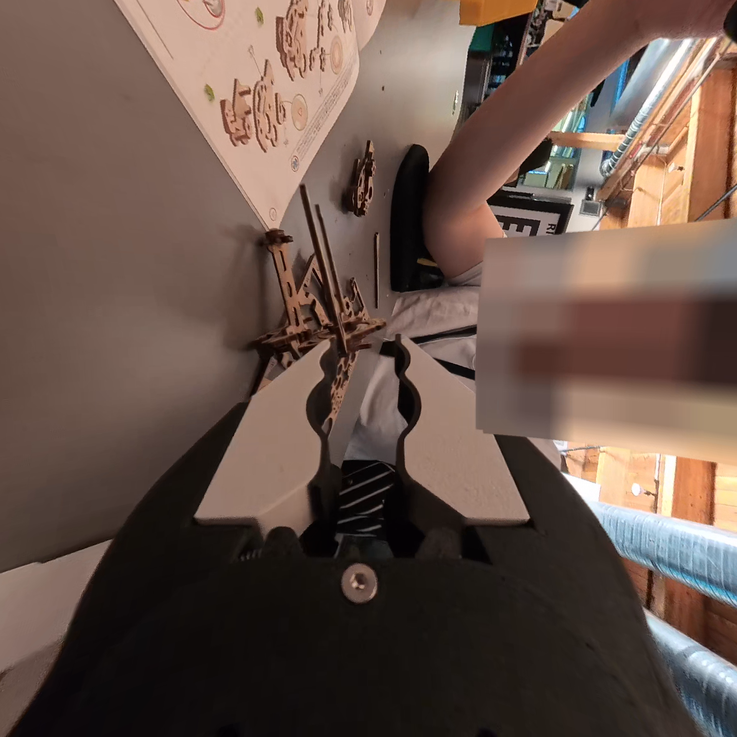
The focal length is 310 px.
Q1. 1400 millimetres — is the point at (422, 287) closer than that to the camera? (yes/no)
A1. yes

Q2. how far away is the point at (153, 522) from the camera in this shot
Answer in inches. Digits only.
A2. 2.5

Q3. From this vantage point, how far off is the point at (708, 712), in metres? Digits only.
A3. 1.772

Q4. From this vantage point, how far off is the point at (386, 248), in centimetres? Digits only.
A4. 39.7

